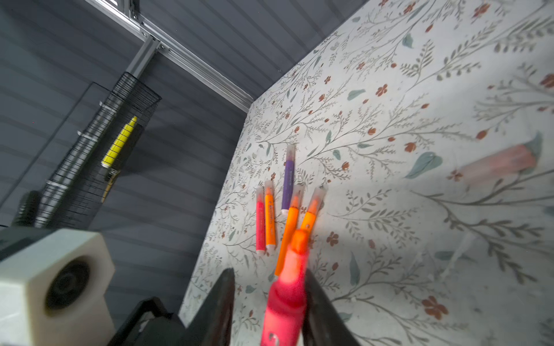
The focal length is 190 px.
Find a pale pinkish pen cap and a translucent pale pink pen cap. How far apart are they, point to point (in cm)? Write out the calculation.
Pale pinkish pen cap: at (260, 189), depth ≈ 41.3 cm
Translucent pale pink pen cap: at (320, 191), depth ≈ 27.6 cm
Difference across the image ≈ 9.1 cm
Depth difference = 41.3 − 27.6 = 13.7 cm
Distance = √(difference across the image² + depth difference²) = √(9.1² + 13.7²) = 16.4 cm
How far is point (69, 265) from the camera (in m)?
0.083
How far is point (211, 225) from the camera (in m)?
0.582
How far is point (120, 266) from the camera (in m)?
0.512
